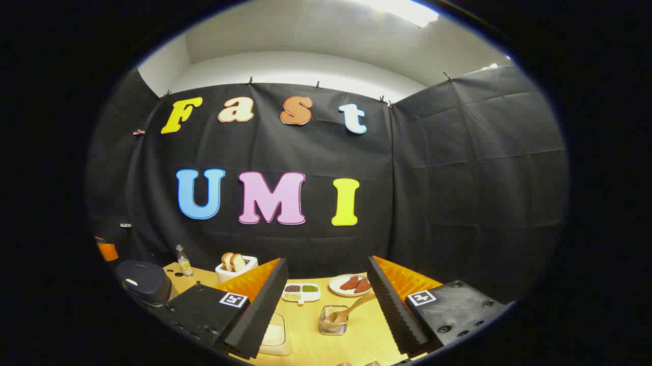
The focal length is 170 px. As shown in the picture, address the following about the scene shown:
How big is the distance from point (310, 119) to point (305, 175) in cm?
41.6

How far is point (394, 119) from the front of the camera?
122.1 centimetres

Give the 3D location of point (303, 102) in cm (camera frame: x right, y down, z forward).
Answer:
(-15.3, -63.3, 92.9)

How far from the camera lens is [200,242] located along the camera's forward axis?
2.122ft

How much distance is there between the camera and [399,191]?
3.522 feet

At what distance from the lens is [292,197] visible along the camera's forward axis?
84.7cm

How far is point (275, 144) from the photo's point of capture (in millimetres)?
844

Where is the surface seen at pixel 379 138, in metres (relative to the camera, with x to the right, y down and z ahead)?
(0.392, -0.422, 1.125)

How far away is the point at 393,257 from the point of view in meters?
0.98

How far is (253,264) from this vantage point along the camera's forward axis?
0.56 metres

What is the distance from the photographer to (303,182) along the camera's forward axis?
0.88m

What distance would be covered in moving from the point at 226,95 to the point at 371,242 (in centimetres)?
150.0

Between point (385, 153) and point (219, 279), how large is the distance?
4.234 ft

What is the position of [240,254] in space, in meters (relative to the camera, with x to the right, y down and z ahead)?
(-0.348, 0.307, 0.530)

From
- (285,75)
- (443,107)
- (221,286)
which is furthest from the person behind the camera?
(285,75)

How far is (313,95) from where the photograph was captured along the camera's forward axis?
973 millimetres

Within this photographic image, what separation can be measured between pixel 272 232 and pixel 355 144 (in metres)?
0.80

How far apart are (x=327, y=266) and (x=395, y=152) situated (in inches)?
41.40

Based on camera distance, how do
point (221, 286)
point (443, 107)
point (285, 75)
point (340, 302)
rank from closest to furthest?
1. point (221, 286)
2. point (340, 302)
3. point (443, 107)
4. point (285, 75)

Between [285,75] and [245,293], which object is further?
[285,75]

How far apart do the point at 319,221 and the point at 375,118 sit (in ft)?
3.21

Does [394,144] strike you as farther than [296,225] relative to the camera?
Yes

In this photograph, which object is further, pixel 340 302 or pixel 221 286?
pixel 340 302
